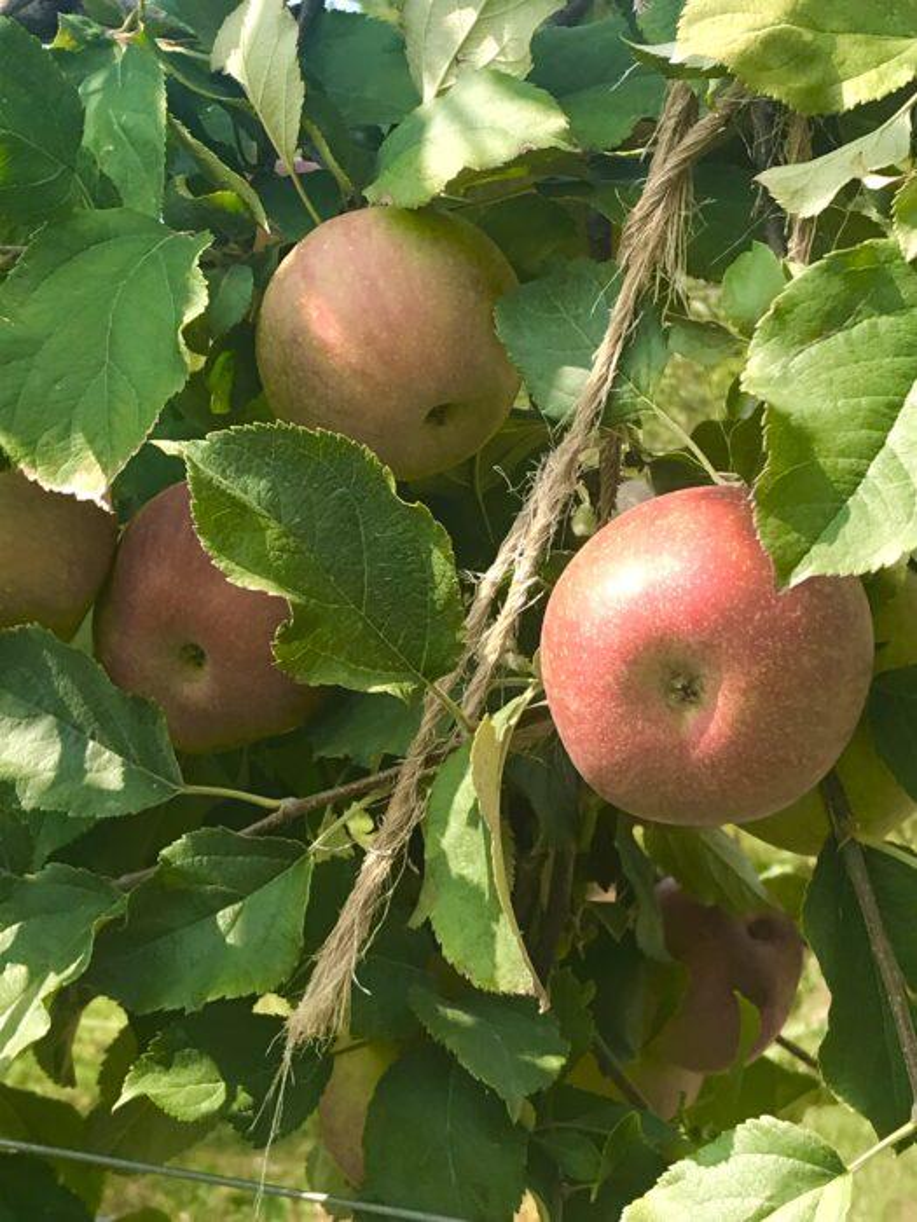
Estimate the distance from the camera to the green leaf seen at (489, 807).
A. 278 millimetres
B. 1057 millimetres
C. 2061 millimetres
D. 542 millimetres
D

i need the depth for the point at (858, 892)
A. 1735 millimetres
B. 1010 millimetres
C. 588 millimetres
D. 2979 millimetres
C

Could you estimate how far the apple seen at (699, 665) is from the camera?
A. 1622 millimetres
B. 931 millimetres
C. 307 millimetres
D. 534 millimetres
D

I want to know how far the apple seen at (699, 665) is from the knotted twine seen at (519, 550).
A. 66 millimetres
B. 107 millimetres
A

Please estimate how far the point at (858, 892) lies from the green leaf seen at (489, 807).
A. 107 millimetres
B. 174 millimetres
A

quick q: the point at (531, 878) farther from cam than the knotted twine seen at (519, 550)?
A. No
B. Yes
B

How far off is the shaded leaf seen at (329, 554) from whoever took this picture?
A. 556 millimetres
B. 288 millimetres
A

